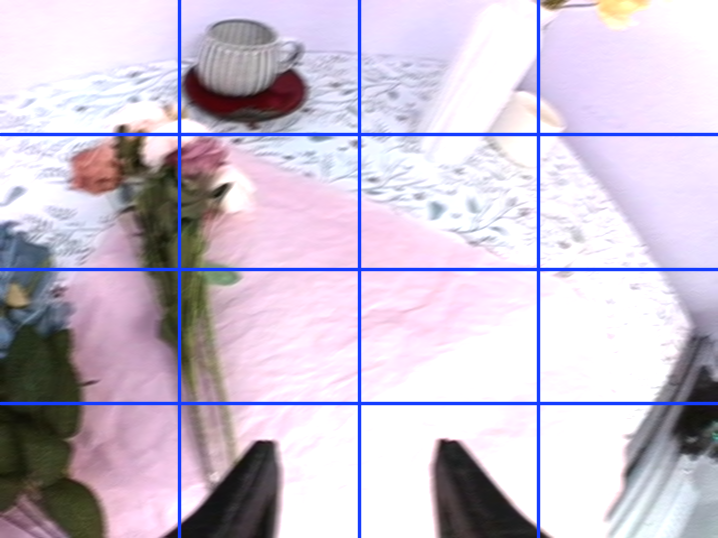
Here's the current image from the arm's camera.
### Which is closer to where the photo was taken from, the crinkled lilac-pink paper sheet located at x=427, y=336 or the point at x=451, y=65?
crinkled lilac-pink paper sheet located at x=427, y=336

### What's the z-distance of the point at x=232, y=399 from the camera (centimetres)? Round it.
25

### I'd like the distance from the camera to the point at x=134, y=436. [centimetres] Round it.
21

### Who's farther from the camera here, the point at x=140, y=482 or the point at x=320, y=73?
point at x=320, y=73

